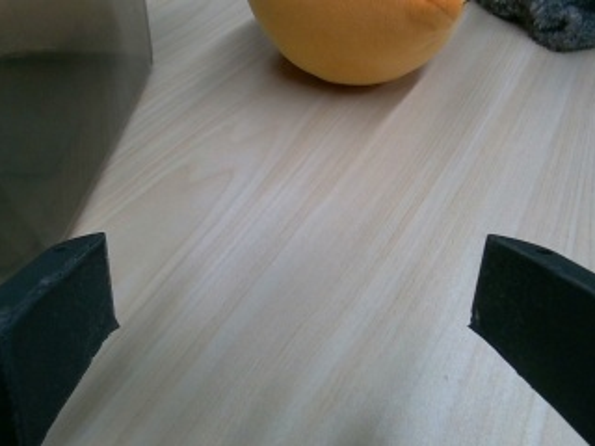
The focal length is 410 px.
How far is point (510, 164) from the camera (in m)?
0.203
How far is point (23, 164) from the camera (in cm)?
14.9
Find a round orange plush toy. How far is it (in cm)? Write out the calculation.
Pixel: (359, 41)
Endpoints: (274, 42), (445, 42)
Span in pixels = 445 - 274 = 171 px
True span ~ 8.9 cm
Depth = focal length * true span / span in pixels = 410 * 8.9 / 171 = 21.3 cm
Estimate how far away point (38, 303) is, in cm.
6.6
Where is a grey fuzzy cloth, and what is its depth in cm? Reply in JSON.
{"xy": [573, 25], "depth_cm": 25.5}
